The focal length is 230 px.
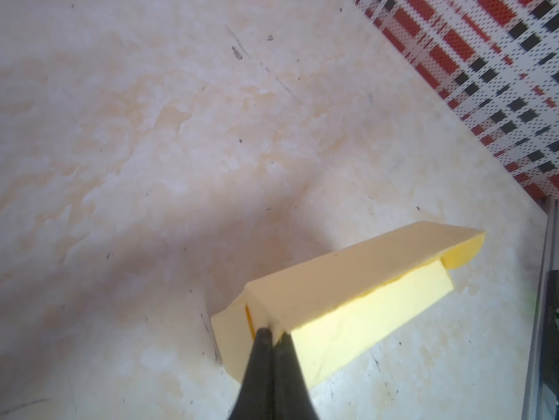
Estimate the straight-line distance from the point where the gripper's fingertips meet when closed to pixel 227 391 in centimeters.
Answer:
13.0

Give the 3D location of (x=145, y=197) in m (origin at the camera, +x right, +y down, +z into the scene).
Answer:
(-0.124, -0.011, 0.214)

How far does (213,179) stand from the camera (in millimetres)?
247

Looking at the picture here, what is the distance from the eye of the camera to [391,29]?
1.847 ft

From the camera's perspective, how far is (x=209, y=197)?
0.238m

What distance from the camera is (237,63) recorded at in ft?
1.054

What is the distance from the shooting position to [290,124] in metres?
0.317

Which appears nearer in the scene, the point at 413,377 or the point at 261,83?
the point at 413,377

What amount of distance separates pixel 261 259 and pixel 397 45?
61.0 centimetres

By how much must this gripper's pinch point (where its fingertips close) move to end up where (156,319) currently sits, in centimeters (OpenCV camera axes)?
(-9.4, 3.1, 9.1)

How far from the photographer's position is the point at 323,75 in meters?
0.386

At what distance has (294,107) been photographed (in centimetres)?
33.2

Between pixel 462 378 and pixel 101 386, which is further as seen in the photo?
pixel 462 378

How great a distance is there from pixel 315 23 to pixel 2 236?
0.509 meters

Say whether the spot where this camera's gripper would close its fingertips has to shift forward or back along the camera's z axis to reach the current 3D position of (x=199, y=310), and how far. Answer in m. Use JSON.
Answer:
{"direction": "forward", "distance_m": 0.104}

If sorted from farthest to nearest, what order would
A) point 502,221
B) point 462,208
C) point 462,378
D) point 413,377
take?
point 502,221 > point 462,208 > point 462,378 > point 413,377

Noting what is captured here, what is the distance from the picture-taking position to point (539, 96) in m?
0.472

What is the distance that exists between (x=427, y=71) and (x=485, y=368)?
0.559 meters

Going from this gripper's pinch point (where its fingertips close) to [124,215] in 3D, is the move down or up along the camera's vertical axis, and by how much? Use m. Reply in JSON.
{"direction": "up", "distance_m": 0.046}

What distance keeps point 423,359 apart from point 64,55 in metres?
0.482

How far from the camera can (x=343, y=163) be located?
0.329 metres

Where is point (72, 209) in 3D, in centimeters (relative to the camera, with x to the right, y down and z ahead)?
(-17.1, -0.1, 19.0)

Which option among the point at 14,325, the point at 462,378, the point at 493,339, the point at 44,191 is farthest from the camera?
the point at 493,339

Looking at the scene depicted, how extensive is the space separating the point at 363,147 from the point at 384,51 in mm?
276

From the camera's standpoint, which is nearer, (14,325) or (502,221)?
(14,325)

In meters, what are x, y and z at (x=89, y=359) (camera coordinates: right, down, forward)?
(-0.133, 0.098, 0.162)

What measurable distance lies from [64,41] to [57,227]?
0.192 m
